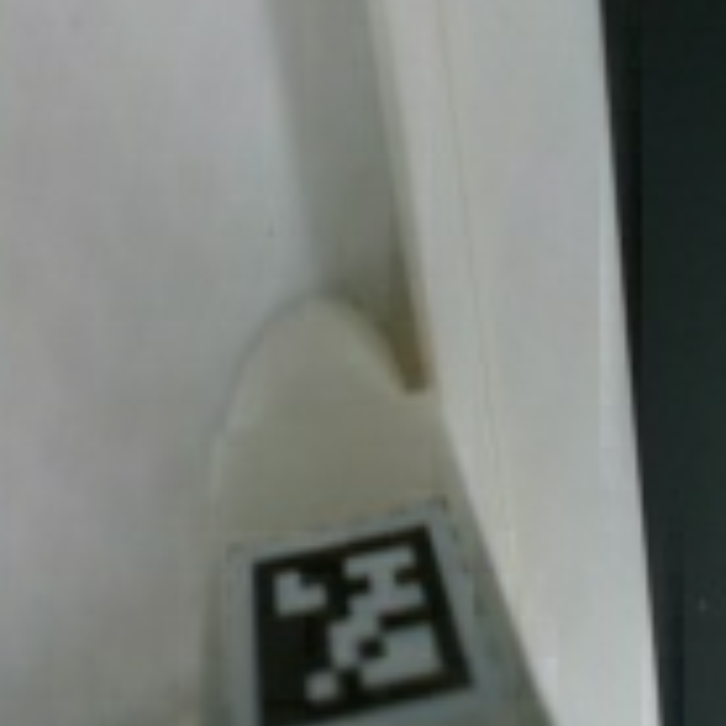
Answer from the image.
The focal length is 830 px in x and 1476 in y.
Q: Which is further off, the surface at (39, 228) or the surface at (476, 23)?
A: surface at (39, 228)
Q: Which one is deeper in the image, the surface at (28, 633) or the surface at (523, 276)?
A: surface at (28, 633)
Q: Distance of the surface at (28, 633) relative to the surface at (476, 23)? Measure in cm.
A: 9.4
Q: How far is the surface at (165, 139) from me, looking through this camera? Measure in cm.
A: 13.0
Q: is the surface at (718, 360) further away than 6.2 centimetres from cam
Answer yes or no.
A: Yes.
Q: Based on this photo, what's the distance between the surface at (523, 276) and the surface at (718, 360)? Measure in cm.
A: 6.0
Q: Depth reading at the surface at (523, 349)? Measure in cm.
A: 11.7
